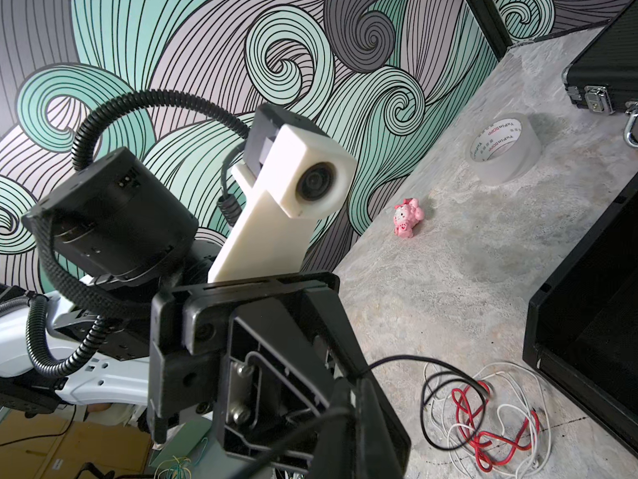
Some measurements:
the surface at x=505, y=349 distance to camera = 29 centimetres
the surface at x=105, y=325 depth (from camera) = 20 centimetres
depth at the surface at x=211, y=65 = 53 centimetres
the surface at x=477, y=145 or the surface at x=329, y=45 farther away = the surface at x=329, y=45
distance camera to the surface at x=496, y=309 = 31 centimetres
